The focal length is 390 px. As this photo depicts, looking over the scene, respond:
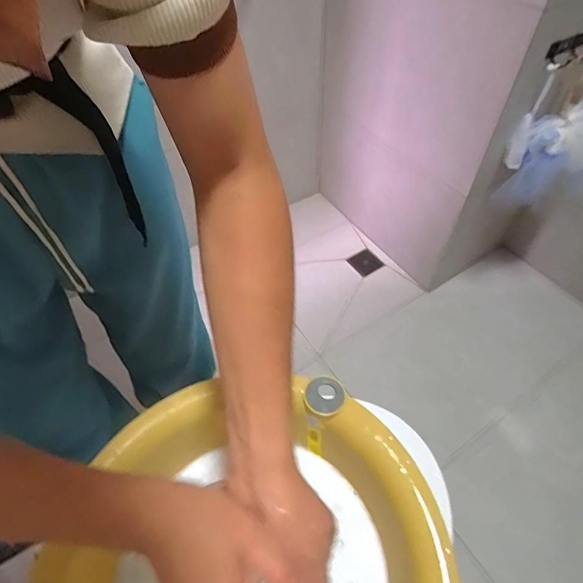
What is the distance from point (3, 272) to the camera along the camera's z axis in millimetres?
388

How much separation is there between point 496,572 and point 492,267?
2.722 feet

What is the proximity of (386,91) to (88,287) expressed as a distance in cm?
90.9

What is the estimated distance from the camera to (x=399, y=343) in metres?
1.208

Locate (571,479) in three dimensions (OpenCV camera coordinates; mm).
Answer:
(666, 443, 918)

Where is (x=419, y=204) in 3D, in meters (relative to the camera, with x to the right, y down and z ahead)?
(0.376, -0.255, 1.105)

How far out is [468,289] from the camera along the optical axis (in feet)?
4.015

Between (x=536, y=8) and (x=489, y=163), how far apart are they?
368mm

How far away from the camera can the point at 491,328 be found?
119.2cm

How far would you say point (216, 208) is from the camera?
28.7 cm

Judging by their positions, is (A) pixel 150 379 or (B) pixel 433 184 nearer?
(A) pixel 150 379

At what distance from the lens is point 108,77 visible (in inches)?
15.24

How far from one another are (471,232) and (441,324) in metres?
0.297

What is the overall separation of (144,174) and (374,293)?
964 mm

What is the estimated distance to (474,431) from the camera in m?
1.049

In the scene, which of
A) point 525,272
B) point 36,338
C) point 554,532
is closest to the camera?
point 36,338

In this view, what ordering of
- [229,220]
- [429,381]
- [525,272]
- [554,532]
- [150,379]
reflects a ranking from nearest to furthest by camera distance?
[229,220] < [150,379] < [554,532] < [429,381] < [525,272]

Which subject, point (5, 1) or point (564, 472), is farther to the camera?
point (564, 472)

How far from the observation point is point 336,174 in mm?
1324

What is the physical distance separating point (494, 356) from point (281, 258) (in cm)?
108.0

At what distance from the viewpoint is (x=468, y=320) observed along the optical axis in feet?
3.971

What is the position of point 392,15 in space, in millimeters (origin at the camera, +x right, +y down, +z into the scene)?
(241, -654, 881)

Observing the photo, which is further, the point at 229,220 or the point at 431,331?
the point at 431,331
